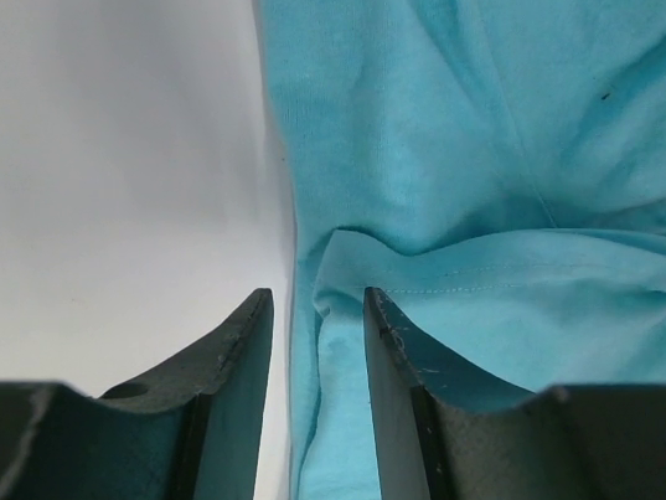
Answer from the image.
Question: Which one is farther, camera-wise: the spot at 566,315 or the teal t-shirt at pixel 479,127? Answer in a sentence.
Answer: The spot at 566,315 is further away.

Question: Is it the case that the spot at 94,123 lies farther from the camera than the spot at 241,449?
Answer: yes

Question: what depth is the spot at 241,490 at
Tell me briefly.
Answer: Roughly 9.4 cm.

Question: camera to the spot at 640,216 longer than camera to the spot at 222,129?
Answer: yes

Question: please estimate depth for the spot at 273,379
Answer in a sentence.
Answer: It's about 19.8 cm away.

